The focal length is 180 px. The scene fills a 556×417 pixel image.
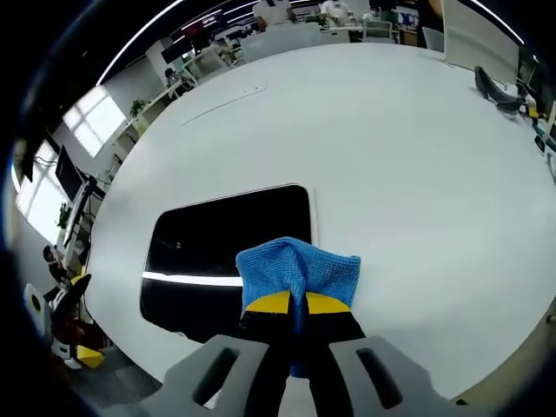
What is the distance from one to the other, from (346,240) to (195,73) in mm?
2302

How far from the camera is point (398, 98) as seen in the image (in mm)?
242

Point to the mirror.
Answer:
(227, 249)

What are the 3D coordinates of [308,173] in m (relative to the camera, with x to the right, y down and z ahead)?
(0.023, -0.042, 0.196)

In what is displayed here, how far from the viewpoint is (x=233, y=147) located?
0.270 metres

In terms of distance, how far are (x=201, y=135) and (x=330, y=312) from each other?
15.66 inches

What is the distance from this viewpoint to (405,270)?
0.395 feet

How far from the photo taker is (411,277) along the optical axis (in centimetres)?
11.6

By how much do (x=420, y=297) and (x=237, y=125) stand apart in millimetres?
368

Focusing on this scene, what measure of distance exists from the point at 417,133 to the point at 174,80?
483.0 centimetres

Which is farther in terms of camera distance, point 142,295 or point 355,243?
point 142,295

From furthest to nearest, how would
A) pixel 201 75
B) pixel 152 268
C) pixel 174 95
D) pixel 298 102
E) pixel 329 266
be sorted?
pixel 174 95 → pixel 201 75 → pixel 298 102 → pixel 152 268 → pixel 329 266

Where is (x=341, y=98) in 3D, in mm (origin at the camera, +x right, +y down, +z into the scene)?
(97, -202, 272)

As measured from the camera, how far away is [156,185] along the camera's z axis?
0.297m

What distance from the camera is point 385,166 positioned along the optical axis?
0.174 metres

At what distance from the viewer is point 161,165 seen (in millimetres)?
339

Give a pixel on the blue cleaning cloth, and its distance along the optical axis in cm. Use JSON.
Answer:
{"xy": [298, 268], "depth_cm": 11.5}

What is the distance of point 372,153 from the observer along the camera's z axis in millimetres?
188

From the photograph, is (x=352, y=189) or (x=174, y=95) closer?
(x=352, y=189)

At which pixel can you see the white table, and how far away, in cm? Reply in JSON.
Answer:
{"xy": [417, 173], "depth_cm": 15.9}
